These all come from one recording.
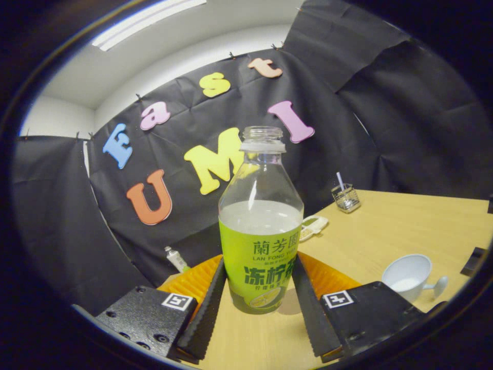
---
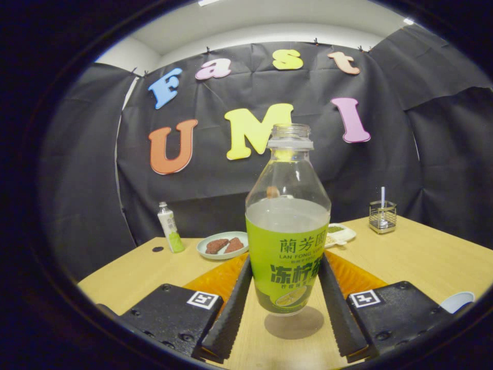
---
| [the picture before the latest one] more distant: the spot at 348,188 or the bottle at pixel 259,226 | the spot at 348,188 |
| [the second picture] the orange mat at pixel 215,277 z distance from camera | 104 millimeters |
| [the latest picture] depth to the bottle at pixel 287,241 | 99 millimeters |
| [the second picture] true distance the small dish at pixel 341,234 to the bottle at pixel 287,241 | 460 millimeters |
